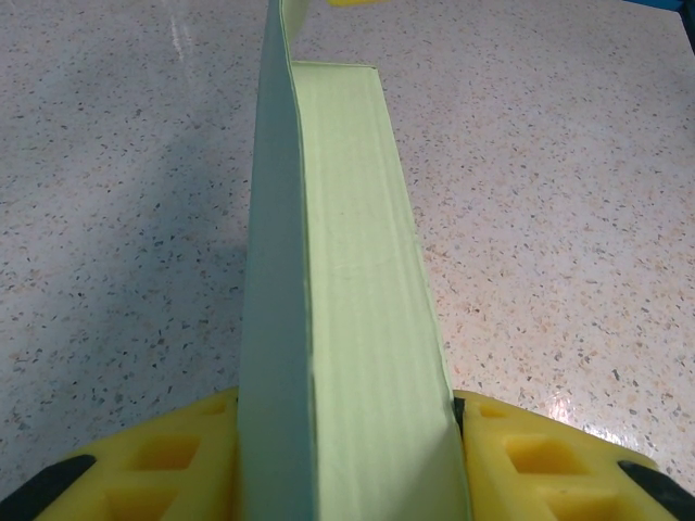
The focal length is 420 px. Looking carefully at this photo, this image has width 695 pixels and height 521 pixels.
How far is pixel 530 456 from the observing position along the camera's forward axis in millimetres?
67

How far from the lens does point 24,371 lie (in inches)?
7.21

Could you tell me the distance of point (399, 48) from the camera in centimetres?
37.1

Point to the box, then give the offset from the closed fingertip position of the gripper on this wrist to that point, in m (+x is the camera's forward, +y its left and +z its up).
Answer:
[348,303], offset (-0.006, 0.001, 0.025)

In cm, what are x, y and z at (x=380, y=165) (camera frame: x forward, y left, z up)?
(11.8, -0.9, 2.6)

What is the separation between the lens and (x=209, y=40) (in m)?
0.354

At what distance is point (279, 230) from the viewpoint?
99mm

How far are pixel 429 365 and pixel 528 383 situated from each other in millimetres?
141

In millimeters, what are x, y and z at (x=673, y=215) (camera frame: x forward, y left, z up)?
(272, -213, 29)

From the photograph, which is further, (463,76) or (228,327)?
(463,76)

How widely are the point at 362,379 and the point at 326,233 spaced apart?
0.036 meters

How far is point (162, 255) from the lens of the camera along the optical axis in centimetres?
22.4

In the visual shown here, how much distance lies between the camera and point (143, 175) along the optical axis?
10.11 inches

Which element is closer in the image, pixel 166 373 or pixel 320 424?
pixel 320 424

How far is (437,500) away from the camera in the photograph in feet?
0.212

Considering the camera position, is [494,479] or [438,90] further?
[438,90]

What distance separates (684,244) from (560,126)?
12.1 cm

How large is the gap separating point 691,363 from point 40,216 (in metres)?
0.352
